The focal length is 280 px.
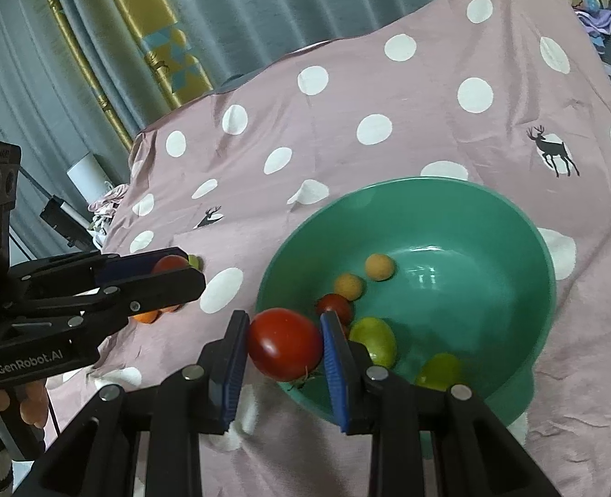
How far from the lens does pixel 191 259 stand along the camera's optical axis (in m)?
0.384

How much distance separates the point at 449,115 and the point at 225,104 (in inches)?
18.90

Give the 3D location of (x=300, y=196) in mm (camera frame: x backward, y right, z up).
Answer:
(-390, -7, 73)

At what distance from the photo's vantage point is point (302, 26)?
2.438ft

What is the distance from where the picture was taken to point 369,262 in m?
0.261

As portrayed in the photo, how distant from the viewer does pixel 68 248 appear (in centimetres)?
161.3

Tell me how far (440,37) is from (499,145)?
0.249 metres

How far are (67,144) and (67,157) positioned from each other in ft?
0.283

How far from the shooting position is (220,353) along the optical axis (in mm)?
87

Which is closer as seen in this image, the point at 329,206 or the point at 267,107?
the point at 329,206

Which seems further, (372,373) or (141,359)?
(141,359)

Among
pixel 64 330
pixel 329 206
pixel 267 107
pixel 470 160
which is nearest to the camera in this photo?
pixel 64 330

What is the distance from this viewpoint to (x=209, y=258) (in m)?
0.398

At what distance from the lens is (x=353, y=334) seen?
0.201 meters

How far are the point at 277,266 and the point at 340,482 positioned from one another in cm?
17.1

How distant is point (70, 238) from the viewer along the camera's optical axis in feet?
3.736

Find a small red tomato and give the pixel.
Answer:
(334, 307)

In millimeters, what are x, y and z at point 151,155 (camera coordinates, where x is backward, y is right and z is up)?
(-667, -422, 260)
